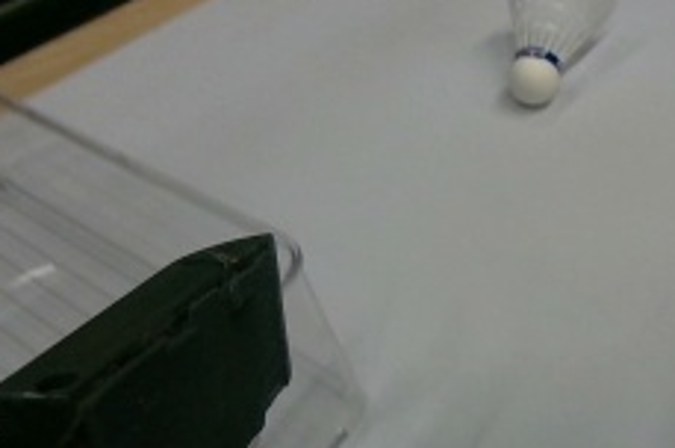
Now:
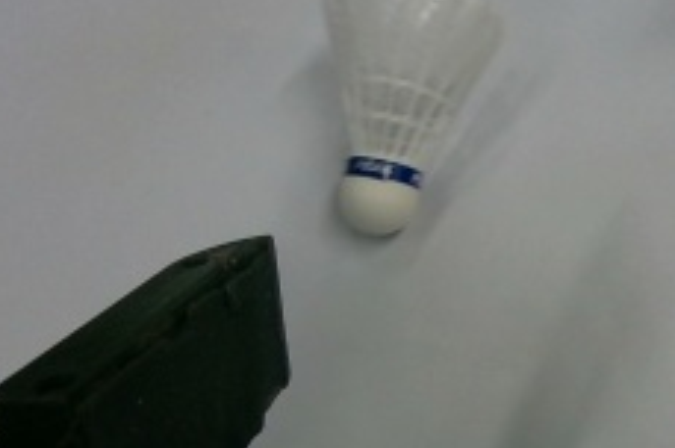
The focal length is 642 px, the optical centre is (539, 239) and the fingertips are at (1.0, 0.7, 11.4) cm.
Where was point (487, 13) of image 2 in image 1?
out of view
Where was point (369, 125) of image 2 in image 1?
[532, 32]
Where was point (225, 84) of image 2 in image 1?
[438, 46]
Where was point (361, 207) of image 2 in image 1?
[523, 81]
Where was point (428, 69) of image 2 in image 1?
out of view
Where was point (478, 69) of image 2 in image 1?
[602, 13]
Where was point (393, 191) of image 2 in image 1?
[545, 69]
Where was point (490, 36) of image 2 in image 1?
out of view
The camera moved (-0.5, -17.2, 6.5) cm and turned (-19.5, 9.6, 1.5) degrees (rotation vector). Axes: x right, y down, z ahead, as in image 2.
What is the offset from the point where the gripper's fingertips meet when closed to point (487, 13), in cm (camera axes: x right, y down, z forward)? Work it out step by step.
In image 1: out of view, so can't triangulate
Depth by eye ≈ 20.7 cm
Right of the camera = (x − centre x) × depth / focal length = (487 − 539) × 20.7 / 642 = -1.7 cm
Down from the camera = (y − centre y) × depth / focal length = (13 − 239) × 20.7 / 642 = -7.3 cm
From the fingertips = (right, down, depth) − fingertips = (-1.7, -7.3, 20.7) − (1.0, 0.7, 11.4) = (-2.7, -8.0, 9.3) cm
Would closing now pinch that exact spot? no
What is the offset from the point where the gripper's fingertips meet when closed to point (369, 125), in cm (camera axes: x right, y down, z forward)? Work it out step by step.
In image 1: (532, 32)
Lens distortion: small
Corrected for the turn = (532, 32) rotated by (19.5, -9.6, -1.5) degrees = (400, -257)
Parallax in y = -257 − 125 = -382 px
Pixels from centre = -257 − 239 = -496 px
Depth = (focal length × move down − pixels from centre × move ahead) / parallax = (642 × (-17.2) − (-496) × 6.5) / (-382) = (-11042.4 − (-3224)) / (-382) = -7818.4 / (-382) = 20.5 cm
Right of the camera = (x − centre x) × depth / focal length = (369 − 539) × 20.5 / 642 = -5.4 cm
Down from the camera = (y − centre y) × depth / focal length = (125 − 239) × 20.5 / 642 = -3.6 cm
From the fingertips = (right, down, depth) − fingertips = (-5.4, -3.6, 20.5) − (1.0, 0.7, 11.4) = (-6.4, -4.3, 9.1) cm
Would closing now pinch that exact spot? no
